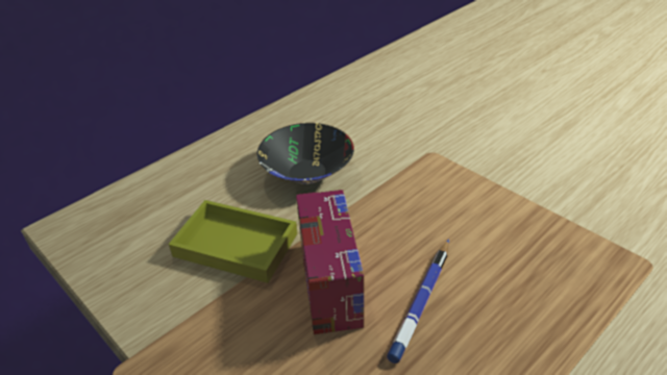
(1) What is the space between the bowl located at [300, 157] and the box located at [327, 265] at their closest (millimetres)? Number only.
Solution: 58
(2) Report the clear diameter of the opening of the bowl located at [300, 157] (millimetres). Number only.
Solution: 98
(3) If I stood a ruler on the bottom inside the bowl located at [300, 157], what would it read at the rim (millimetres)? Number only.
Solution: 29
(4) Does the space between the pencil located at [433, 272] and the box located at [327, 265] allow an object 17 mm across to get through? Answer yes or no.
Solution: yes
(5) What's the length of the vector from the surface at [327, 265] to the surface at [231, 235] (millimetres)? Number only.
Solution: 148
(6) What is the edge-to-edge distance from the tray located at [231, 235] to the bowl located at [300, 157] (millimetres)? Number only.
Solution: 42
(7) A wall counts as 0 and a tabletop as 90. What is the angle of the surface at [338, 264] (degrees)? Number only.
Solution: 90
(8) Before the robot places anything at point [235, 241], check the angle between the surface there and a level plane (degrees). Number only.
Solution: 0
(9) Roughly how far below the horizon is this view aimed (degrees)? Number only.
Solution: 40
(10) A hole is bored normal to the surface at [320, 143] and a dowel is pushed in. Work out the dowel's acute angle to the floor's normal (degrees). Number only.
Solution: 44
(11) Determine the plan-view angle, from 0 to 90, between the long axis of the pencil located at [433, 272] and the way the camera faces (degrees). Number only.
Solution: 28
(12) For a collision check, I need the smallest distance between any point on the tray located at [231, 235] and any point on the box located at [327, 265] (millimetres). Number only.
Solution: 9
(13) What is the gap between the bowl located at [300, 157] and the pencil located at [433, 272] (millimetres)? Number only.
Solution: 126
